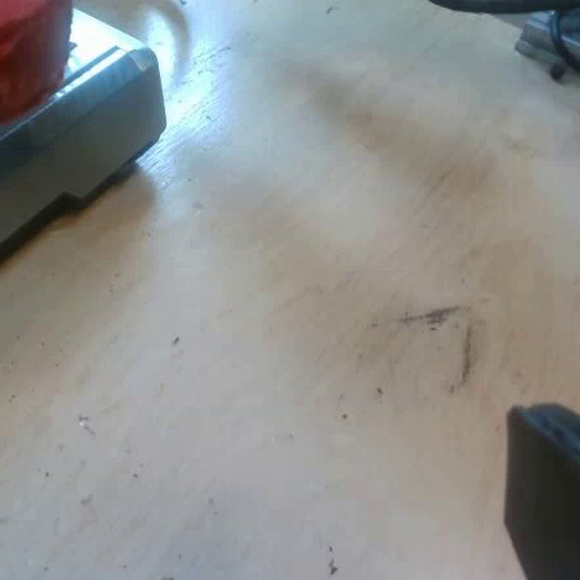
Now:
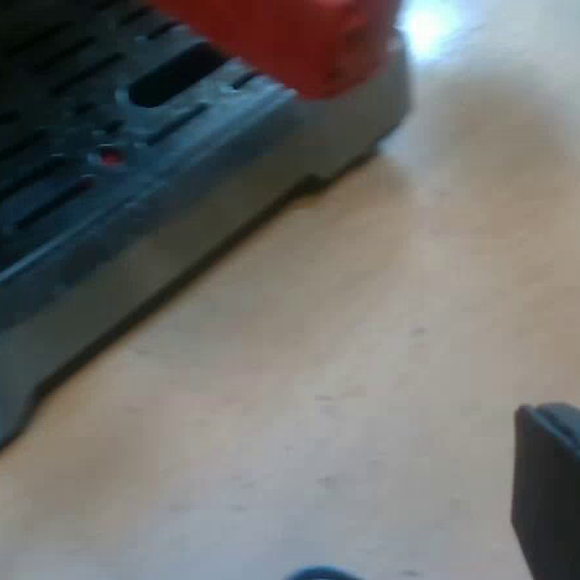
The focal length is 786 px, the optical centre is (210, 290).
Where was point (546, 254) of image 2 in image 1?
[288, 262]
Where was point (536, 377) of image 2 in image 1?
[282, 377]
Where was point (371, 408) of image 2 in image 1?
[132, 423]
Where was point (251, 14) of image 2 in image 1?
out of view
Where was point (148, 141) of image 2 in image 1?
out of view
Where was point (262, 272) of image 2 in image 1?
[18, 297]
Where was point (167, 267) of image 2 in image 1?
out of view
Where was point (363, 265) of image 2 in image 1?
[121, 283]
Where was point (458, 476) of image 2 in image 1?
[215, 478]
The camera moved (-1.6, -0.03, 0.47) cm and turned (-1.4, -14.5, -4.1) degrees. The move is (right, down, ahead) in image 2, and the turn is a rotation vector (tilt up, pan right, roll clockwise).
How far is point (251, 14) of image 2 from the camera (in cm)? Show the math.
Match in image 1: out of view, so can't triangulate
Estimated depth ≈ 10.7 cm
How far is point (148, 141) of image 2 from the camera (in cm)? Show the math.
Match in image 1: out of view, so can't triangulate
Estimated depth ≈ 28.8 cm
